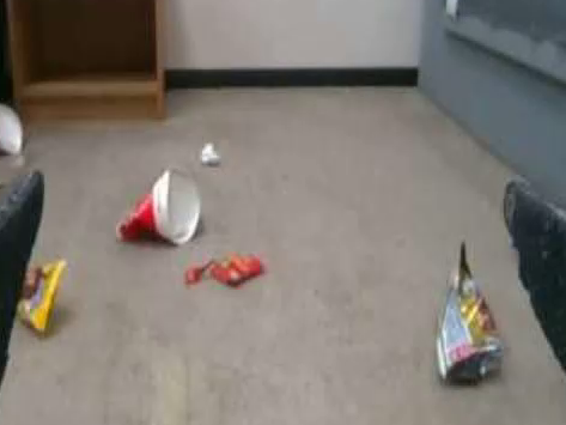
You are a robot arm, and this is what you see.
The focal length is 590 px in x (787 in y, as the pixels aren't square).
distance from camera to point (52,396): 61.0 centimetres
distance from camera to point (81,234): 93.4 centimetres
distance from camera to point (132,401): 62.0 centimetres
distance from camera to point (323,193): 114.0 centimetres
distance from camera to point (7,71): 158.3 centimetres
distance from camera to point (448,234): 103.5 centimetres
